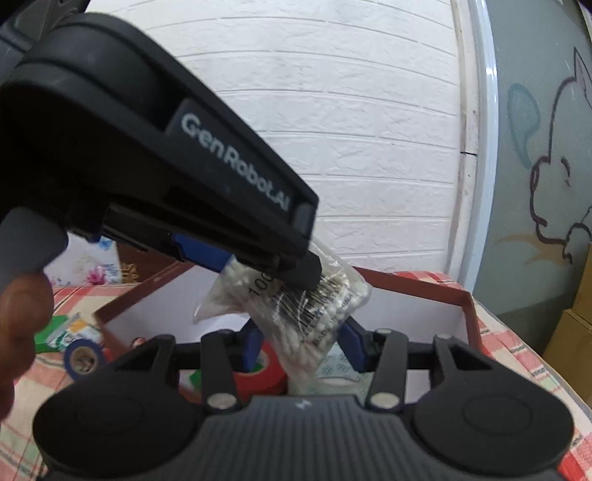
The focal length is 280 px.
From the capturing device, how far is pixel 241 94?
1.221 feet

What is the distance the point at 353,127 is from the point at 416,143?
12.7cm

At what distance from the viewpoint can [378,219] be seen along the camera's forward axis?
48.6cm

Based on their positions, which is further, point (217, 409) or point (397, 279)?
point (397, 279)

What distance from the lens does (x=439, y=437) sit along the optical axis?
4.1 centimetres

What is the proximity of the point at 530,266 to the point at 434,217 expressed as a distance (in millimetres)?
418

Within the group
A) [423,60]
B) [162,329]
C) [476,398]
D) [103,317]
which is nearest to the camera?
[476,398]

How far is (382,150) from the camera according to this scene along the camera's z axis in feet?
1.45

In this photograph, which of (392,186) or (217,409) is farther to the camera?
(392,186)

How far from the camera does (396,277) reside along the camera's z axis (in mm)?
237

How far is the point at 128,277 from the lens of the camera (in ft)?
1.37

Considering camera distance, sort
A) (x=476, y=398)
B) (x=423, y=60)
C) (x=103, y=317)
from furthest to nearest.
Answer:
(x=423, y=60) → (x=103, y=317) → (x=476, y=398)

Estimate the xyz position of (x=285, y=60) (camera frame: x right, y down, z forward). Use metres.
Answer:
(-0.028, -0.317, 0.362)

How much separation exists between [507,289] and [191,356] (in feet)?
2.59

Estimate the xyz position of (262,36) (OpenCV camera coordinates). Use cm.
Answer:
(-6.6, -36.0, 33.9)

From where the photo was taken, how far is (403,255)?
1.713 feet

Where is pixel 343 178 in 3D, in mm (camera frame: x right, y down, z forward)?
(69, -132, 450)

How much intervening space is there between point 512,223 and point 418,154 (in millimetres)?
325

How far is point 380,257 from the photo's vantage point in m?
0.52

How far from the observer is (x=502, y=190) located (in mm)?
487

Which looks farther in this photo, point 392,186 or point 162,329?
point 392,186

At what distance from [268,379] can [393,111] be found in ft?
1.49

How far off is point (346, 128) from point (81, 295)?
53.3cm
